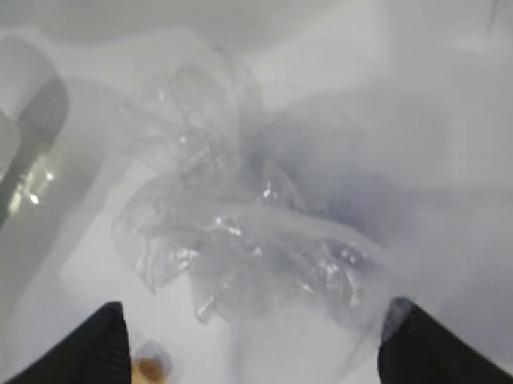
How much approach distance remains between the fingertips and the crumpled plastic sheet at (234,249)?
A: 23 millimeters B: 38 millimeters C: 14 millimeters D: 9 millimeters
Answer: B
The gripper needs to line up with the crumpled plastic sheet at (234,249); what side-to-side move does that take?
Answer: Left 5 millimeters.
